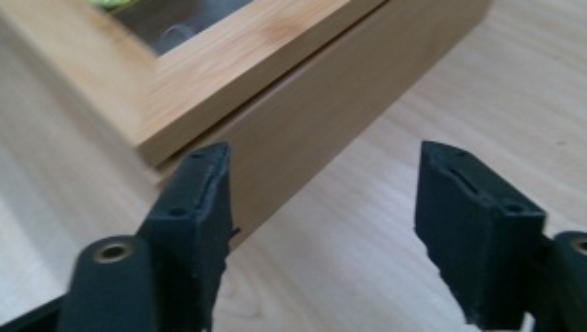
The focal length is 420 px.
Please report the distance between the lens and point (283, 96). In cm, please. 14.0 cm
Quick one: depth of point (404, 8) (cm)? 17.1 cm
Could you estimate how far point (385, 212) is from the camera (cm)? 19.1 cm
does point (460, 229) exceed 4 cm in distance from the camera yes
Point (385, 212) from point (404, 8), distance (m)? 0.090 m
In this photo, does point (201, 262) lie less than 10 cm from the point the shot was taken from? yes
